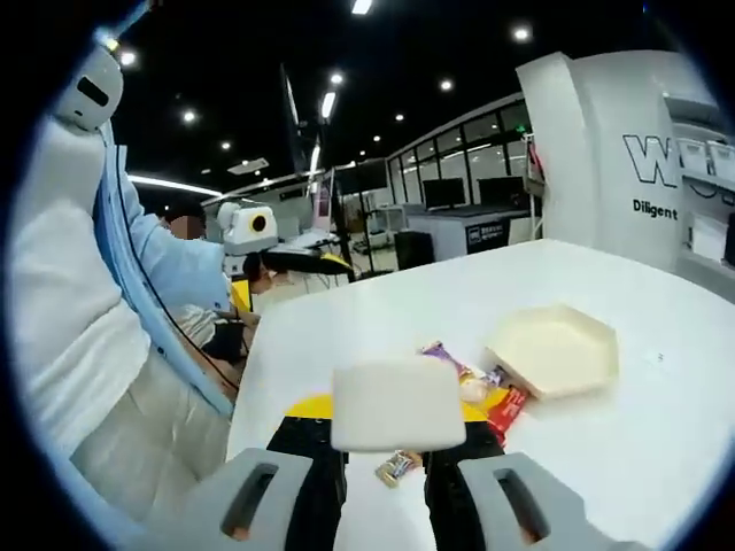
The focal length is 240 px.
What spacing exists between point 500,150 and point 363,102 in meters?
2.325

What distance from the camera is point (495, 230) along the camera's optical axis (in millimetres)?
2183

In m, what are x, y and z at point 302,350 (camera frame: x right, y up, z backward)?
(-0.143, -0.117, -0.416)

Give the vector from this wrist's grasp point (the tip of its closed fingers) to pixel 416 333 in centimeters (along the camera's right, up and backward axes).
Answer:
(5.1, -2.7, -29.1)

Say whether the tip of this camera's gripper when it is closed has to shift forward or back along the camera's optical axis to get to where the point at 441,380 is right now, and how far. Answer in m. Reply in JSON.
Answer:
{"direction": "back", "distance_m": 0.065}

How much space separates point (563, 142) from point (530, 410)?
2.626 m

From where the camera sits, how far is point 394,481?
0.168 m

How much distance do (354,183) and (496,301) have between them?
2591 mm

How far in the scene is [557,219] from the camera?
6.434 ft

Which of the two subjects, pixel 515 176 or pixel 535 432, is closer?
pixel 535 432

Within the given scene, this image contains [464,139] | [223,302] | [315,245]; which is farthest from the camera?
[464,139]

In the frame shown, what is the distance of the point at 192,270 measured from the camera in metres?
0.291

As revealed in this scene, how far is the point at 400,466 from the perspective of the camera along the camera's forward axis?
18.1 cm

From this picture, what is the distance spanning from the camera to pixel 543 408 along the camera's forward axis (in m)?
0.206

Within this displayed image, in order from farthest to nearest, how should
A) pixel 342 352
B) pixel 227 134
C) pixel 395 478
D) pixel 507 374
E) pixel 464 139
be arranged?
1. pixel 464 139
2. pixel 227 134
3. pixel 342 352
4. pixel 507 374
5. pixel 395 478

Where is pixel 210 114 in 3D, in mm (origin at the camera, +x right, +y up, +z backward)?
(-2300, 2333, -2021)

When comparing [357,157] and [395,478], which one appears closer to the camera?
[395,478]

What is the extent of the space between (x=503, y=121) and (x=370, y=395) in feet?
13.686

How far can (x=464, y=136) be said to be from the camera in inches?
144.13

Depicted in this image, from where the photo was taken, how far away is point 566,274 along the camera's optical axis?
533mm

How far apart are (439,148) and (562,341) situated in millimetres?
5175

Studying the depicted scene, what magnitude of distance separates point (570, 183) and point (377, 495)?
8.752 feet

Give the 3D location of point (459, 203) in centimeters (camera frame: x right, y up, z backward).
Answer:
(103.3, 108.3, -292.9)

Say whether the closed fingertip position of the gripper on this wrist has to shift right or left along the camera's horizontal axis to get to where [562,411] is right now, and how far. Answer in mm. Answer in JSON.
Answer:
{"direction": "right", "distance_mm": 195}

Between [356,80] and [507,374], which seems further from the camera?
[356,80]

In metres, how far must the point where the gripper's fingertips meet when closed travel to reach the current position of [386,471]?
0.130

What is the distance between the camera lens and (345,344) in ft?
1.370
